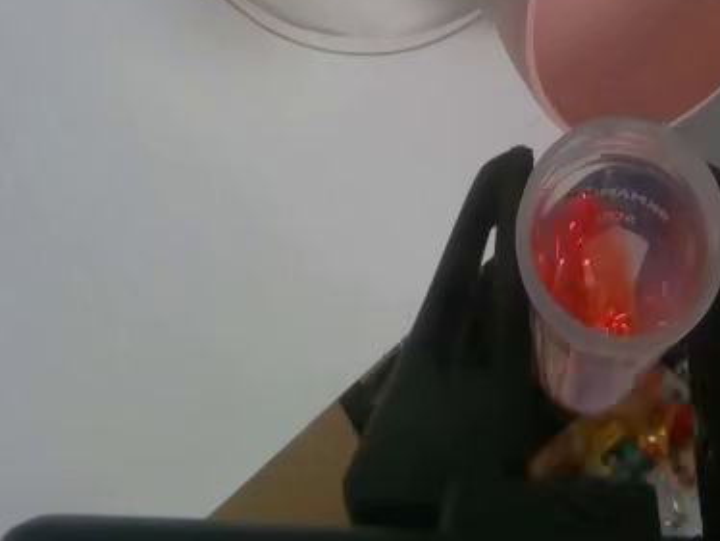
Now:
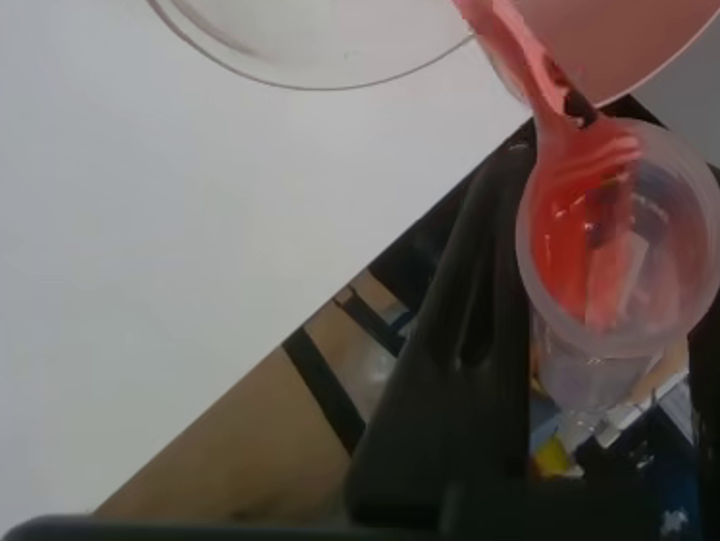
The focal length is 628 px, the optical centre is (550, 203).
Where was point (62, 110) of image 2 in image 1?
[143, 139]
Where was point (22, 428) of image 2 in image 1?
[93, 463]
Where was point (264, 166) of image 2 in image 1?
[324, 206]
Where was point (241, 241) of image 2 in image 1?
[302, 283]
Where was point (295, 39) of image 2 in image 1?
[352, 80]
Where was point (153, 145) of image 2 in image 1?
[221, 178]
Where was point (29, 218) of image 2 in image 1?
[110, 243]
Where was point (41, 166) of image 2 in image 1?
[122, 192]
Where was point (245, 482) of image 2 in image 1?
out of view
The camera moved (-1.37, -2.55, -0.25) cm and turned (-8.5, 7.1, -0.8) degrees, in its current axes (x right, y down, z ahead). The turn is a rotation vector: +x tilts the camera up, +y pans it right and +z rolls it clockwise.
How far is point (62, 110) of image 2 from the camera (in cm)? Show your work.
In image 1: (143, 139)
Lens distortion: small
Without the rotation = (143, 139) rotated by (8.5, -7.1, 0.8) degrees = (9, 24)
Parallax in y = 24 - 110 = -86 px
Pixels from centre = 24 - 203 = -179 px
Depth = (focal length * move down - pixels from centre * move ahead) / parallax = (628 * (-2.55) - (-179) * (-0.25)) / (-86) = (-1601.4 - 44.75) / (-86) = -1646.15 / (-86) = 19.1 cm
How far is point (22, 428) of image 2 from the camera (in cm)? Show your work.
In image 1: (93, 463)
Lens distortion: too large to triangulate
Depth ≈ 28.7 cm
